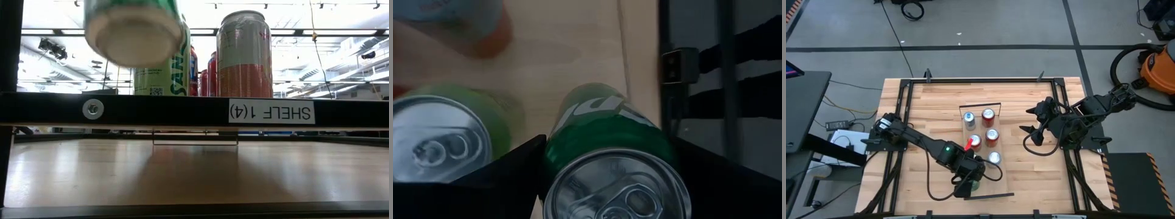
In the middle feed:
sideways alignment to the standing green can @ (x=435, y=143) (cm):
left: 8.3
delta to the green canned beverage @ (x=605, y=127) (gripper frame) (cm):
left: 0.3 / up: 2.2 / back: 2.3
